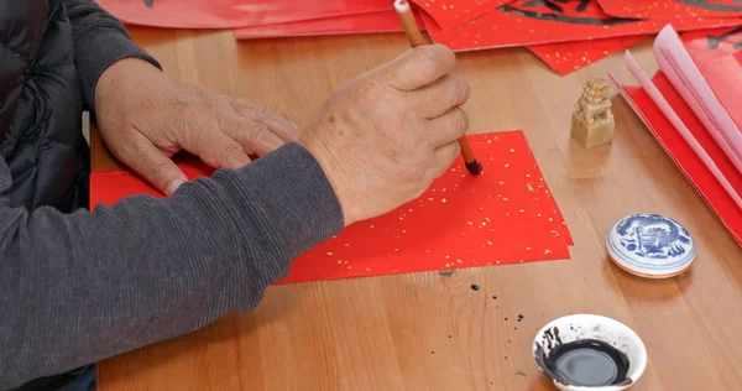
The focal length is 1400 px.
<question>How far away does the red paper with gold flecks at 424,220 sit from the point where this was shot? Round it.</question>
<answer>The camera is 127 cm from the red paper with gold flecks at 424,220.</answer>
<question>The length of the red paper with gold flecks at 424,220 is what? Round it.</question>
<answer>That's around 42 cm.</answer>
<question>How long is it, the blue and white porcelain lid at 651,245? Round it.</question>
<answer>I'd put the blue and white porcelain lid at 651,245 at 8 cm.</answer>
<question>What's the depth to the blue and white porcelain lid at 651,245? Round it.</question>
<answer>That's 119 cm.</answer>
